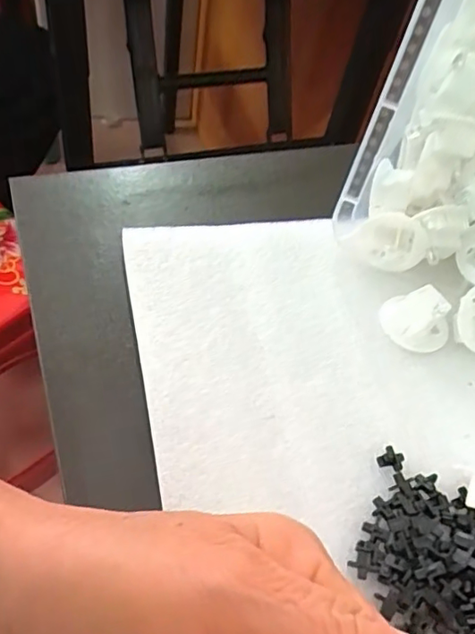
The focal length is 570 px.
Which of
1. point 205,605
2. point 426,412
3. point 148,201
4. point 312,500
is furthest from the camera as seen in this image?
point 148,201

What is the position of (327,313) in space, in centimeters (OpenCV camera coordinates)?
(4.3, -0.1, 27.8)

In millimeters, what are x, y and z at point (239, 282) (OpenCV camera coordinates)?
(1, -16, 282)

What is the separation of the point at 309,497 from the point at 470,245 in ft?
0.50

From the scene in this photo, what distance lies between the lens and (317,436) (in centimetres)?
23.6

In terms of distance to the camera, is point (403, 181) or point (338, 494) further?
point (403, 181)

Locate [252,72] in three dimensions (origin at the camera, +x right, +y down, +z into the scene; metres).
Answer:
(0.016, -0.277, 0.684)

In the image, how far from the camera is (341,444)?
0.774ft

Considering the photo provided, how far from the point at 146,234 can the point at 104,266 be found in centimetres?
2.7

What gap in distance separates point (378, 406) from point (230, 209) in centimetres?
13.9

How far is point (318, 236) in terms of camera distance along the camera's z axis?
0.31 meters

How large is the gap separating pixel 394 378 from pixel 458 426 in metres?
0.03

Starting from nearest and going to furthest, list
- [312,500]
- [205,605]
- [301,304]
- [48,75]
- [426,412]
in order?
1. [205,605]
2. [312,500]
3. [426,412]
4. [301,304]
5. [48,75]

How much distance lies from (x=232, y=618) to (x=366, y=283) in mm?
202

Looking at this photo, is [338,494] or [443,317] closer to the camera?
[338,494]

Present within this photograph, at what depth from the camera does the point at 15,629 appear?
0.431 ft

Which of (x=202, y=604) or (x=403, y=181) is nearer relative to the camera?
(x=202, y=604)

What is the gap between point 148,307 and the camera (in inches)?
10.38

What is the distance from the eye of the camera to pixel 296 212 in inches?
12.52

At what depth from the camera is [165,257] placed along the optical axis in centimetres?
28.3

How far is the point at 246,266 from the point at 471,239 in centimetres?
10.9

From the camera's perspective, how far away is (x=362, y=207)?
0.29 metres

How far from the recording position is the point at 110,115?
1.56m
